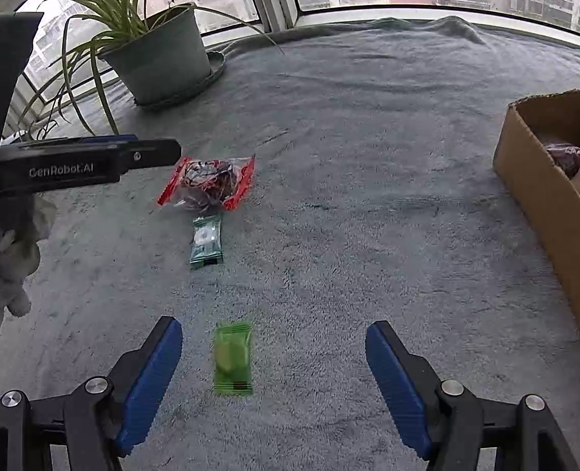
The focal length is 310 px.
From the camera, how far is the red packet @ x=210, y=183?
Approximately 239 millimeters.
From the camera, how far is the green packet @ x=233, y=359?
Approximately 179 millimeters.
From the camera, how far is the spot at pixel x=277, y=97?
Approximately 335 millimeters.
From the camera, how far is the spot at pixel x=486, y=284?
Approximately 172 millimeters.
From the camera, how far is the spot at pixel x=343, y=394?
Approximately 158 millimeters.
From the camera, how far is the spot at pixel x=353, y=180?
Approximately 242 millimeters.
